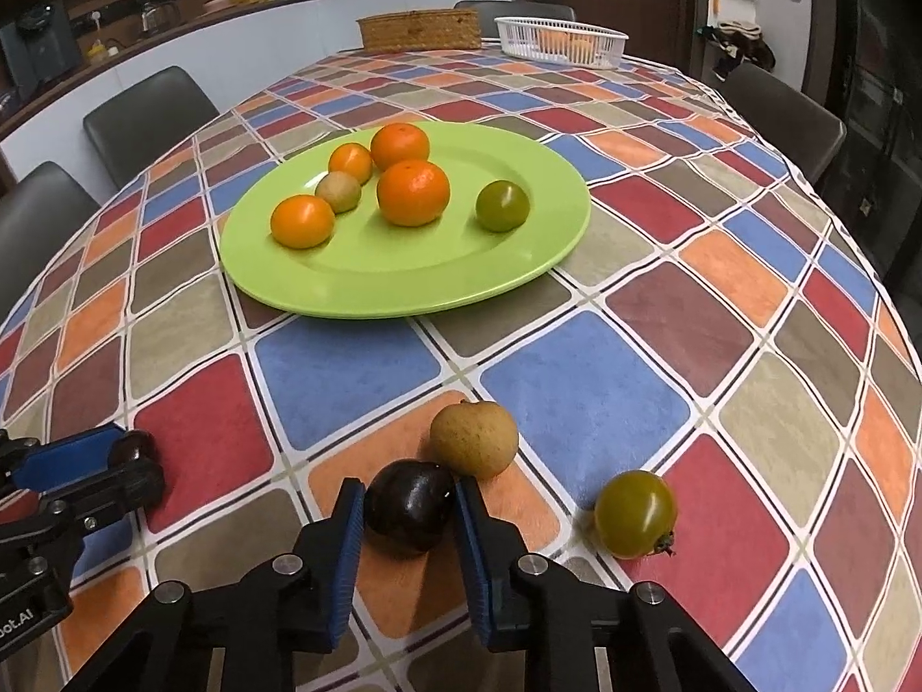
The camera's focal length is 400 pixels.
[request] Given that the small brown fruit @ (473,438) won't move, must the green tomato @ (635,513) go left or right to reach it?
A. right
B. left
[reply] B
[request] Considering the gripper fingers open to 3.9cm, is the small brown fruit @ (473,438) too wide to fit between them?
A. Yes
B. No
[reply] B
[request] Relative to the green plate @ (403,278), is the green tomato @ (635,513) up or down in the image?
A. up
B. down
[reply] B
